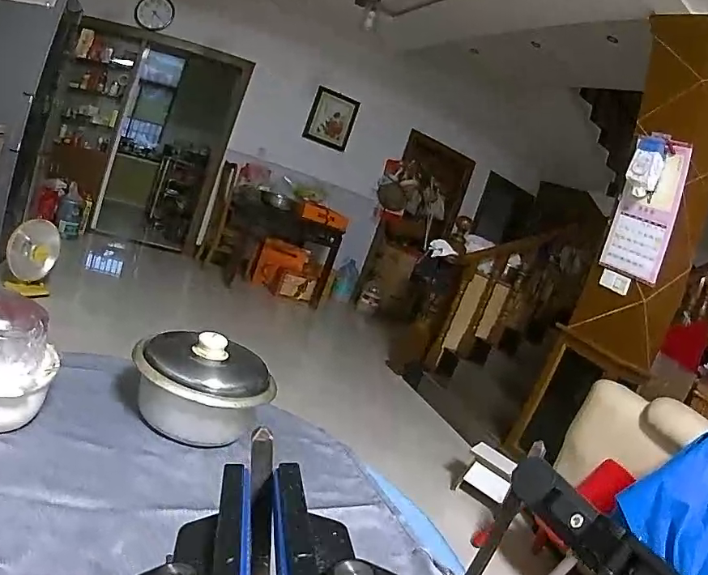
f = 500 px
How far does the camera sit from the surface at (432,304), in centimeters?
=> 359.0 centimeters
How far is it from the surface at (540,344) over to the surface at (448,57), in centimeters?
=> 315.0 centimeters
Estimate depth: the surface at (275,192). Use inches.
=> 180.3 inches
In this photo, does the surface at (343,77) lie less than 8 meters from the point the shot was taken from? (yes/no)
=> yes
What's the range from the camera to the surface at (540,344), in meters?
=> 3.531 meters
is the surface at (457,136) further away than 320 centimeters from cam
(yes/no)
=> yes
